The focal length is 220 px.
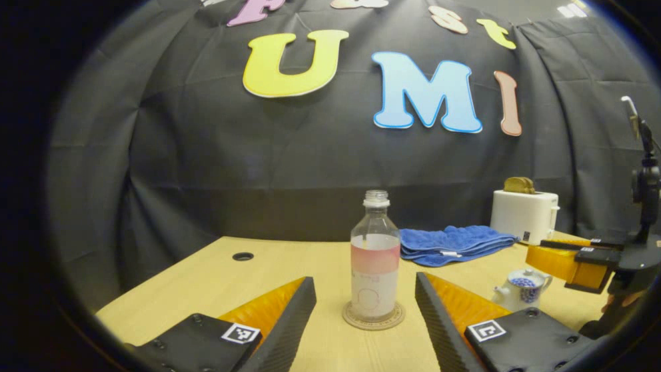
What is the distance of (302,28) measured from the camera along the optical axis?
0.523 meters

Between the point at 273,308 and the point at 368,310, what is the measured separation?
7.63 inches

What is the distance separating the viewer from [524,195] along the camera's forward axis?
0.404 meters

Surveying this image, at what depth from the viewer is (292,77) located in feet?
1.772

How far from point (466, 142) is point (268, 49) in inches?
28.05

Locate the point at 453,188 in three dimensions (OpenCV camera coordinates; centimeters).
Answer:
(36.0, 0.8, 55.2)

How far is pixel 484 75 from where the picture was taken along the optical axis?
48.7 cm

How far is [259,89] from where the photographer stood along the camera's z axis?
21.62 inches

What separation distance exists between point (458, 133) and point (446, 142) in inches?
2.18

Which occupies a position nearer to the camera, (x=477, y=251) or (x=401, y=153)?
(x=477, y=251)

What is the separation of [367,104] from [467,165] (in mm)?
366

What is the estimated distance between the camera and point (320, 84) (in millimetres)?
538

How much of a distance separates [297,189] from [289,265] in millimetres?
240

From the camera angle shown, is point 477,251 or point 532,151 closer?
point 477,251

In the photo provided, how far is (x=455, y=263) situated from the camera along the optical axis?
38.2 cm

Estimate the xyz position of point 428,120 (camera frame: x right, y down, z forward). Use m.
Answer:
(0.271, -0.212, 0.526)

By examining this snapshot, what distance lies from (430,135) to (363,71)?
291 millimetres

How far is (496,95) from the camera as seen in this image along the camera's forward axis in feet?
1.645

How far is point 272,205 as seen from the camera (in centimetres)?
60.3

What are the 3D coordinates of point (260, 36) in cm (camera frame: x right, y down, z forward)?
(-26.9, -57.9, 53.4)

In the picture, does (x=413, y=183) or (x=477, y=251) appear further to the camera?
(x=413, y=183)
